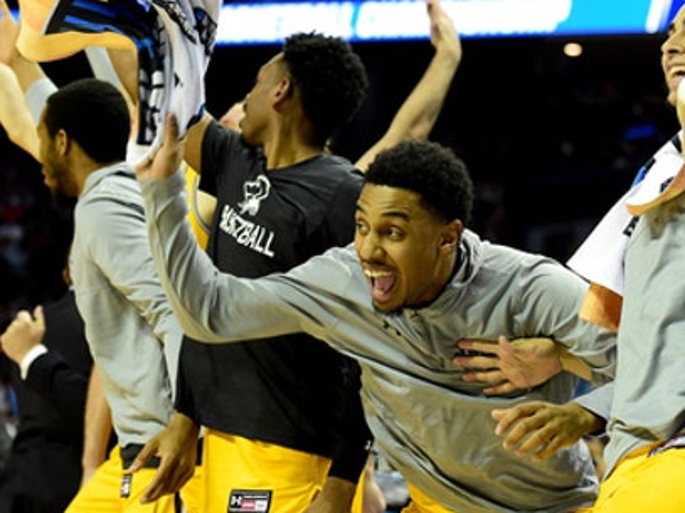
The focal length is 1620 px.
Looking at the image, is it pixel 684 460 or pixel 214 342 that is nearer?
pixel 684 460

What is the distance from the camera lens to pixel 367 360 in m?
4.00

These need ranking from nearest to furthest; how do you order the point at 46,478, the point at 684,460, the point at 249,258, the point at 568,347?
the point at 684,460 → the point at 568,347 → the point at 249,258 → the point at 46,478

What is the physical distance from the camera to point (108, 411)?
5425mm

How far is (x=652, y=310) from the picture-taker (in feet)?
10.3

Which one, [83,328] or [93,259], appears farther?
[83,328]

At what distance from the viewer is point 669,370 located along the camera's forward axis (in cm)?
307

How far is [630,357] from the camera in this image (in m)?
3.15

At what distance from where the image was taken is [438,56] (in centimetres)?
546

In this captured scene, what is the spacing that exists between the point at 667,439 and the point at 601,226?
583 millimetres

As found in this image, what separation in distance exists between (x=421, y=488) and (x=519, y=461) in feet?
0.86

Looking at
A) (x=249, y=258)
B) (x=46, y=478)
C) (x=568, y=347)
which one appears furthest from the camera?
(x=46, y=478)

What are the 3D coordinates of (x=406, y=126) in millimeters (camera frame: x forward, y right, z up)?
(5588, 221, 448)

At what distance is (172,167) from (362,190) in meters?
0.53

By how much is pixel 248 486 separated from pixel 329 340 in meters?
0.58

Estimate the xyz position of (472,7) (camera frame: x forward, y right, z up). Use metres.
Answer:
(23.02, 1.85, 3.56)

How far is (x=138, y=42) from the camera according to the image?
385 centimetres

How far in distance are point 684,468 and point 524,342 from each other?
2.89ft

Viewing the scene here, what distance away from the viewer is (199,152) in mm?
4772

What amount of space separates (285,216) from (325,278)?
0.50m

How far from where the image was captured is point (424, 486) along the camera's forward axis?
3.96 metres

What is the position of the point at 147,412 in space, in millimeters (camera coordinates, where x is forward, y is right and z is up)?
(4886, -582, -467)
